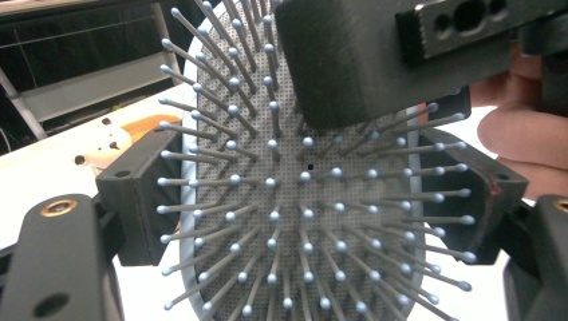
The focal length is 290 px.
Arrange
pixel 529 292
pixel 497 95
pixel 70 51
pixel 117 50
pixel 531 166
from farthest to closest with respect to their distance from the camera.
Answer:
pixel 117 50, pixel 70 51, pixel 497 95, pixel 531 166, pixel 529 292

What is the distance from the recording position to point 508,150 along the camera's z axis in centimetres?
11.3

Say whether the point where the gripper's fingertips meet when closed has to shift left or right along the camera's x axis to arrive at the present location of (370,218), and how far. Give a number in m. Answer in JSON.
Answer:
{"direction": "right", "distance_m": 0.022}

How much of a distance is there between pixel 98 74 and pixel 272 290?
1.790 meters

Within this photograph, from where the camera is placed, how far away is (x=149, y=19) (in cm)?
160.0

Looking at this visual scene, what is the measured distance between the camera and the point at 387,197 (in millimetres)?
87

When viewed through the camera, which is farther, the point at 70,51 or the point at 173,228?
the point at 70,51

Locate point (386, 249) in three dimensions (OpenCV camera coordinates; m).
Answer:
(0.031, 0.027, 0.089)

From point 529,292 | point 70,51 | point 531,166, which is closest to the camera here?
point 529,292

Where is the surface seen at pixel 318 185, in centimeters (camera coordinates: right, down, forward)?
(1.0, 0.7, 9.0)

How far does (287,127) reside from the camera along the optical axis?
3.56 inches

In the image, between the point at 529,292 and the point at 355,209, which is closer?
the point at 529,292

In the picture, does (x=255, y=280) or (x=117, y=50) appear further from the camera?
(x=117, y=50)

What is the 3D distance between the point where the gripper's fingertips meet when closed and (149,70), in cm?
183.2

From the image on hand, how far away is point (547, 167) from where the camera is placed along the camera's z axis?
0.350 feet

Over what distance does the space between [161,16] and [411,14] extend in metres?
1.823

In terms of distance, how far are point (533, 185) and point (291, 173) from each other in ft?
0.310

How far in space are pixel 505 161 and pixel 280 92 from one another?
9.7 cm

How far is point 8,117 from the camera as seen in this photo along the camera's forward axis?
1283mm

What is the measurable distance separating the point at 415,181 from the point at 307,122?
5.0 cm

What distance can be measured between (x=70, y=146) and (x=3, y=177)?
0.237 feet

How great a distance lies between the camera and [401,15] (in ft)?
0.166

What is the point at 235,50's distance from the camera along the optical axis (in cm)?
8.0

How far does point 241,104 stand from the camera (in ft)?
0.300

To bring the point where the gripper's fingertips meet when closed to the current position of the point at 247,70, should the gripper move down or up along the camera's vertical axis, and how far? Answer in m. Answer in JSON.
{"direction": "up", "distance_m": 0.024}

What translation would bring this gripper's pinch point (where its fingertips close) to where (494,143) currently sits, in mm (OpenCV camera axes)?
(81, -2, 10)

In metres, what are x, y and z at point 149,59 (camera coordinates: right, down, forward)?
(-0.775, -0.583, 1.658)
